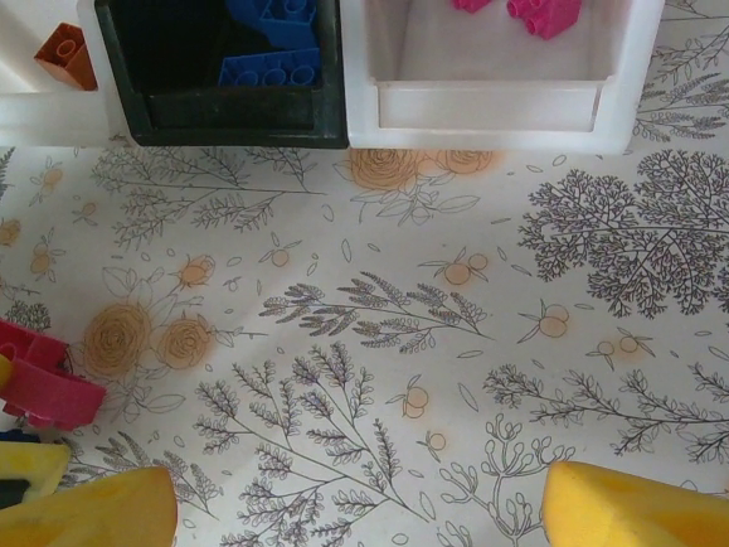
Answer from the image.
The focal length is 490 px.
**If the frame were rotated by one half-turn, where would the blue lego at (290, 68) sit relative to the pink lego at (555, 19), left or right?**
right

**Along the camera's left-right direction, which way would the blue lego at (290, 68) have to move to get farther from the pink lego at (555, 19): right or left?**
left

**If I add a logo on one half, which half keeps it off the brown-orange lego at (63, 56), left or right?**
right

**After a horizontal flip of this frame, like a selfie preview, where would the brown-orange lego at (63, 56) appear: left or right?**
right

